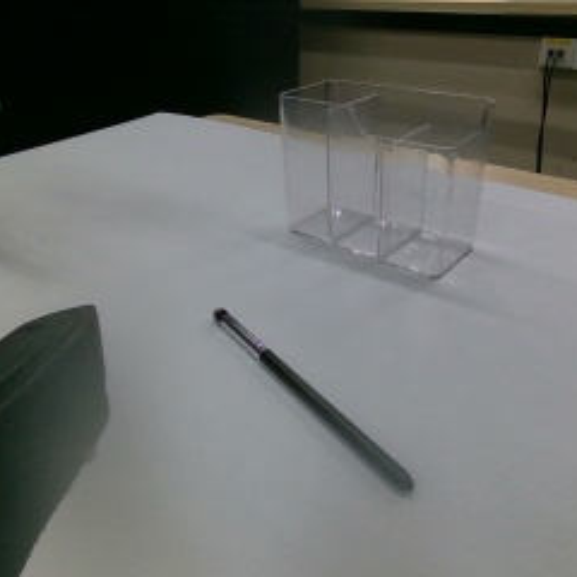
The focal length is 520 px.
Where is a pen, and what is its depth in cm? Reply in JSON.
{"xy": [373, 455], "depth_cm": 21.0}
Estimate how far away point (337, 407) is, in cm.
24.0
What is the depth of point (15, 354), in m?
0.066
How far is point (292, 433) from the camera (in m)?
0.228
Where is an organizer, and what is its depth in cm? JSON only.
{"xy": [385, 143], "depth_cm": 30.6}
